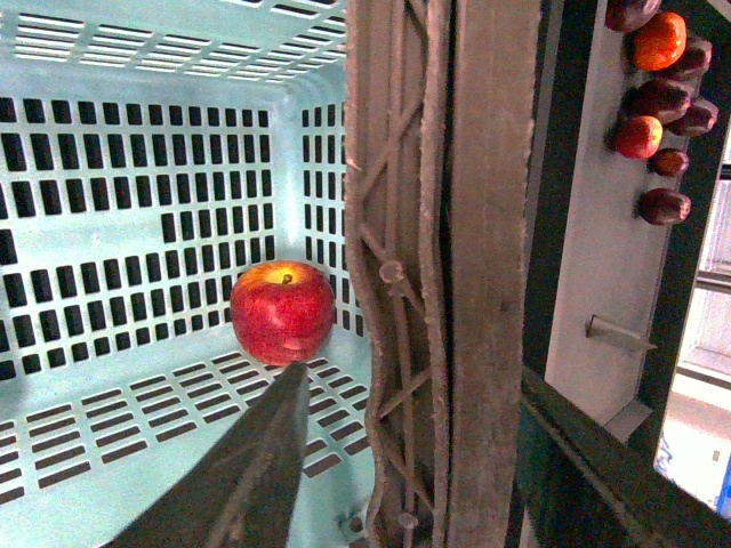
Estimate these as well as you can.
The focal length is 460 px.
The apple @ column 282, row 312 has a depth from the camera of 33 centimetres.
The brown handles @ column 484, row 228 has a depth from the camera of 7 centimetres.
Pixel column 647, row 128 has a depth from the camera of 75 centimetres.
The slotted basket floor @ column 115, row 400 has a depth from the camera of 31 centimetres.
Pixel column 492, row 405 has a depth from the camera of 7 centimetres.
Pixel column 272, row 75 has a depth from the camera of 33 centimetres.
